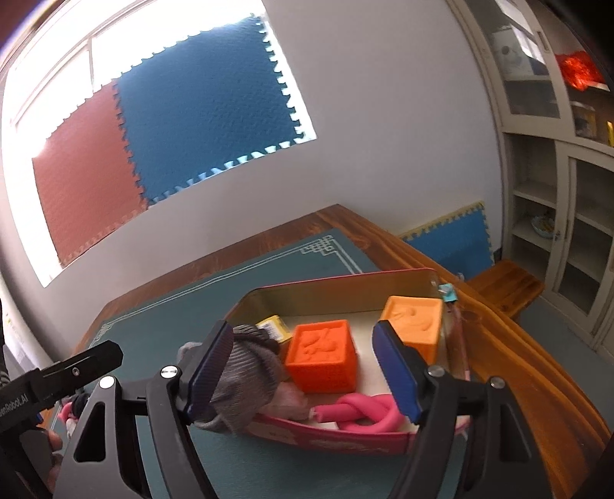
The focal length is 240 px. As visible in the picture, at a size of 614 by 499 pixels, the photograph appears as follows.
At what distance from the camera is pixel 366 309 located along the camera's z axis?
0.938 feet

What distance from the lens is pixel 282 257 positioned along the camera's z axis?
514mm

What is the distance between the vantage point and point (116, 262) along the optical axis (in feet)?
2.22

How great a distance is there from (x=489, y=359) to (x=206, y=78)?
2.975 ft

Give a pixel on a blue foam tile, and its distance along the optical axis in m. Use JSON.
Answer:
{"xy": [449, 246], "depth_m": 0.865}

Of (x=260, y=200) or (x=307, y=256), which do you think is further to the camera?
(x=260, y=200)

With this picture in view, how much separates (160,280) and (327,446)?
2.422 feet

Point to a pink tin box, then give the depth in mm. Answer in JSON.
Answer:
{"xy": [345, 438], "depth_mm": 121}

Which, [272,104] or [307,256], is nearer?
[307,256]

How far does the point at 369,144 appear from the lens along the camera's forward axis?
68.5cm

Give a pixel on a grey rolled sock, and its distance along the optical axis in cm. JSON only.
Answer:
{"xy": [242, 380], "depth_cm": 13.9}

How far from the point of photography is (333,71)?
56.4 centimetres

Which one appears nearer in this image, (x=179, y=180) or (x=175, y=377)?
(x=175, y=377)

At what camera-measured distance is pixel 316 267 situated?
430mm

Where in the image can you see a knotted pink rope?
(361, 418)

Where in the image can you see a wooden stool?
(507, 284)

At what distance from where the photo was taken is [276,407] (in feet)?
0.57

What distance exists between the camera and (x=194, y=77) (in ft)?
1.69

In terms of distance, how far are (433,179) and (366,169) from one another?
0.30 meters

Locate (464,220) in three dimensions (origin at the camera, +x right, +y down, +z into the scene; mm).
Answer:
(703, -185, 835)

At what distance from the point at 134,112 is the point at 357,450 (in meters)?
0.96

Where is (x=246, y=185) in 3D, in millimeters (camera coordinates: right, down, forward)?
(-168, -235, 679)
